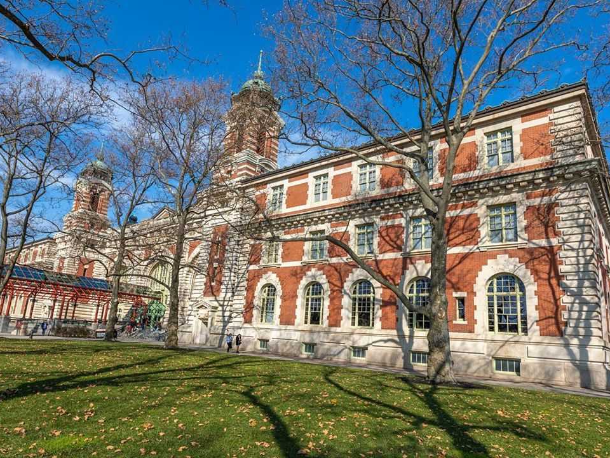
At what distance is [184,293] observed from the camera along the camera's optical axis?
1481 inches

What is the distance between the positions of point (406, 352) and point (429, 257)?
521cm

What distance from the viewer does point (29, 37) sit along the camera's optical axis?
6587mm

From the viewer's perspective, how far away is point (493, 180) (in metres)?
20.8

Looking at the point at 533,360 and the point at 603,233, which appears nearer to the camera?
the point at 533,360

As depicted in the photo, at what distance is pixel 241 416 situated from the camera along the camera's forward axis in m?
8.03

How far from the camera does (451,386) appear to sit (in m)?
13.6

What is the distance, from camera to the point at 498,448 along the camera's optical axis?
281 inches

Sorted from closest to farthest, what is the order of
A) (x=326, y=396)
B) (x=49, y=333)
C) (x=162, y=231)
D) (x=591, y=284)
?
(x=326, y=396), (x=591, y=284), (x=49, y=333), (x=162, y=231)

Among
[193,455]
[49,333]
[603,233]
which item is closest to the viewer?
[193,455]

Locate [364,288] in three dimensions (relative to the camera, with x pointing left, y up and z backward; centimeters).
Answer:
(-360, -361, -2488)

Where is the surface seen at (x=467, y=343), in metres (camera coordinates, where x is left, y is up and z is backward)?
(-7.90, -5.56, -20.06)

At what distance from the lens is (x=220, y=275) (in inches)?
1319

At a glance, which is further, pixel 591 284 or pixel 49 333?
pixel 49 333

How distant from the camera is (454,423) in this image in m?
8.55

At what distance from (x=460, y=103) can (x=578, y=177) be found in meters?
7.25

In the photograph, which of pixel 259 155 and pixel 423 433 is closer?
pixel 423 433

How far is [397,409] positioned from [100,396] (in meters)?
6.67

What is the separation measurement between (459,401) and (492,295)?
10689 millimetres

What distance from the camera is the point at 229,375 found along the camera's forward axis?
1324cm

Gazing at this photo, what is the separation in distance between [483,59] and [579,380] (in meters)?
13.5

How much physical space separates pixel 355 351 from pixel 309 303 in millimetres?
4661

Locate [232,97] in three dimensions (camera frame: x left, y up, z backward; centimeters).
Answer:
(485, 881, -2736)
